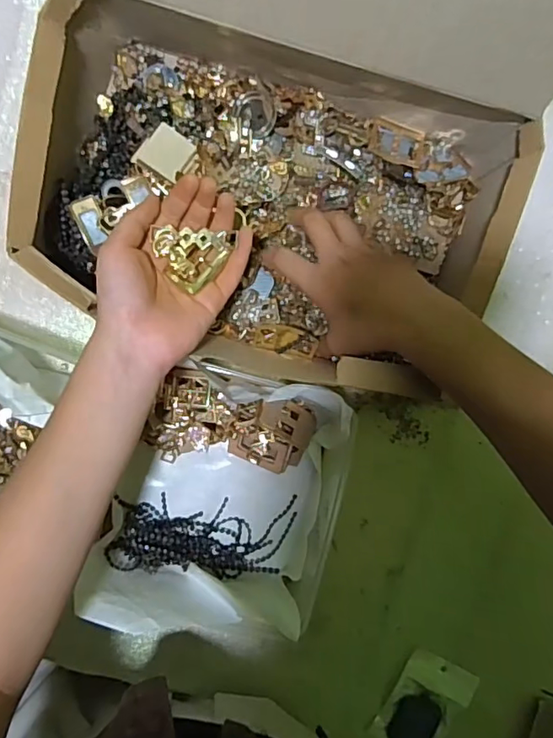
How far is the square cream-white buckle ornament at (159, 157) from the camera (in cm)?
40.6
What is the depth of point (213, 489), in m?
0.407
